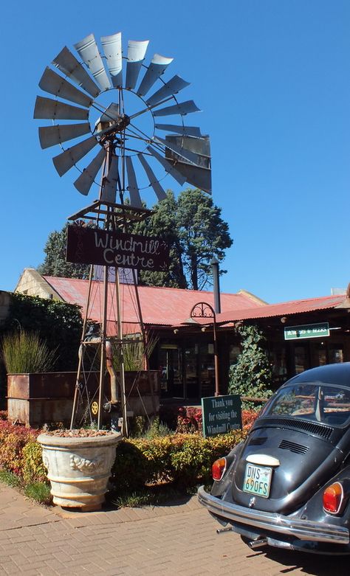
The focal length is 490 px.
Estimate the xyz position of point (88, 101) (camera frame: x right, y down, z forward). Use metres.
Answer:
(-1.38, -2.97, 7.84)

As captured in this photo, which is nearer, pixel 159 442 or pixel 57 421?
pixel 159 442

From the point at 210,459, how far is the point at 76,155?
5.13 meters

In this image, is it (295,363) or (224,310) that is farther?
(224,310)

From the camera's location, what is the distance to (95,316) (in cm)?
1661

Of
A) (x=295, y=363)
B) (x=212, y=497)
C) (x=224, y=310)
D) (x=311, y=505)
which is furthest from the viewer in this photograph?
(x=224, y=310)

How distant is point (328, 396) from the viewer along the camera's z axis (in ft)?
15.6

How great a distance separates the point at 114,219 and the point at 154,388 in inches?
135

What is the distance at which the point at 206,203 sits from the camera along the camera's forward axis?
1699 inches

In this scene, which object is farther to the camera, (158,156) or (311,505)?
(158,156)

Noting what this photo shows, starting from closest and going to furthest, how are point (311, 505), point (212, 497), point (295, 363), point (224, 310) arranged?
point (311, 505)
point (212, 497)
point (295, 363)
point (224, 310)

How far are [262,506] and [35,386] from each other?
5464 millimetres

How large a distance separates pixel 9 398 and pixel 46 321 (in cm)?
479

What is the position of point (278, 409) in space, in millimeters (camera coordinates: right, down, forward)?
(1053, 1245, 5035)

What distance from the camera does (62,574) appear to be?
411 centimetres

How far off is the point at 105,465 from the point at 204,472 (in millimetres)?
1615

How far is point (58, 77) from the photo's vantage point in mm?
7465

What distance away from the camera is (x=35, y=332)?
1327cm

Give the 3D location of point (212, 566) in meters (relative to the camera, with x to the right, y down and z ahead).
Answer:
(0.33, 2.48, 4.39)

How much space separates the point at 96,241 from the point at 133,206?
1097mm

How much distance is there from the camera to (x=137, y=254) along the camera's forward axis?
7965 mm

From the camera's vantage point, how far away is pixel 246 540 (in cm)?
468

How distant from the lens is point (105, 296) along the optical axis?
767 cm
